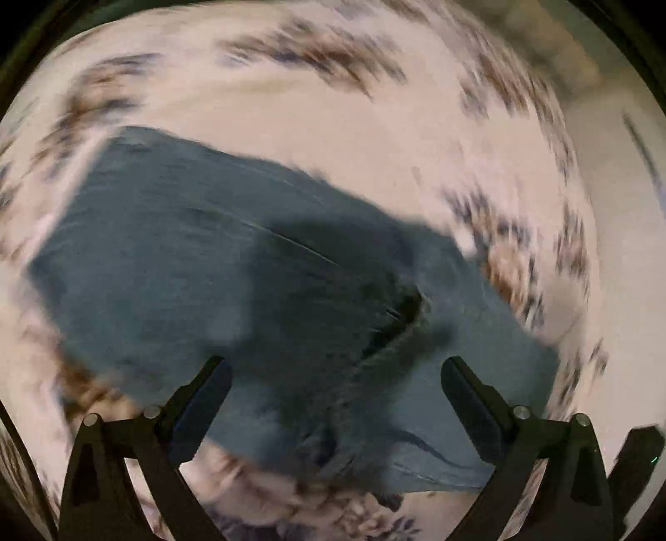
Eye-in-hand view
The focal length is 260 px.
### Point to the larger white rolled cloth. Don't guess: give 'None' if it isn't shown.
None

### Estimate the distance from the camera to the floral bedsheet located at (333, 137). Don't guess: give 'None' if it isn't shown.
23.0 cm

